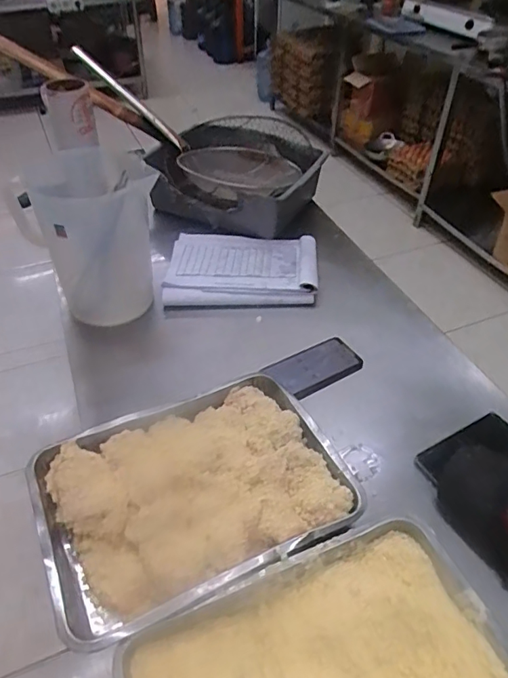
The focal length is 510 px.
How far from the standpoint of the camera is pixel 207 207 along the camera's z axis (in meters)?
1.203

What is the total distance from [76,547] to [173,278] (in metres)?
0.574

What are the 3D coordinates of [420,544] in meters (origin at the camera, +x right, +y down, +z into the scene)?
(0.203, 0.250, 0.619)

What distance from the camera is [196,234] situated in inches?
48.00

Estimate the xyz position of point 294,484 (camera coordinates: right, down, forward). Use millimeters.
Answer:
(54, 192, 673)

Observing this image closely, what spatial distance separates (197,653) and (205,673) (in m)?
0.021

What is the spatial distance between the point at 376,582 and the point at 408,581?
4.1 cm

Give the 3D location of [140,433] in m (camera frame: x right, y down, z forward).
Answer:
(-0.163, 0.136, 0.732)

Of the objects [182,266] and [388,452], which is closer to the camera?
[388,452]

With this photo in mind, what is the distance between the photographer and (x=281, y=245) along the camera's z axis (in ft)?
3.777

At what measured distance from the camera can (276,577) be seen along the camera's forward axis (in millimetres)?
583

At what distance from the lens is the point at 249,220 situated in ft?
3.973

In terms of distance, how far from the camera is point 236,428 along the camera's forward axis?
29.03 inches

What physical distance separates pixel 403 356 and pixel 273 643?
555 mm

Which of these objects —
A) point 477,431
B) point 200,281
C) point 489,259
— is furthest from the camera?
point 489,259

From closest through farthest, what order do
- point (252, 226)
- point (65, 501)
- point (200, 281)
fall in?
point (65, 501), point (200, 281), point (252, 226)

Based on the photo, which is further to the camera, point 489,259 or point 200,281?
point 489,259

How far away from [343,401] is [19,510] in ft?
4.386

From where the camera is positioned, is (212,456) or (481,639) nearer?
(481,639)

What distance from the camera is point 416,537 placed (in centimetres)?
62.1

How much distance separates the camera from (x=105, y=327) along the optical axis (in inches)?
38.49

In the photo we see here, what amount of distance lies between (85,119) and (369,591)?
3.778ft

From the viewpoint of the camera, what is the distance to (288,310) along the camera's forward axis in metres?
1.006
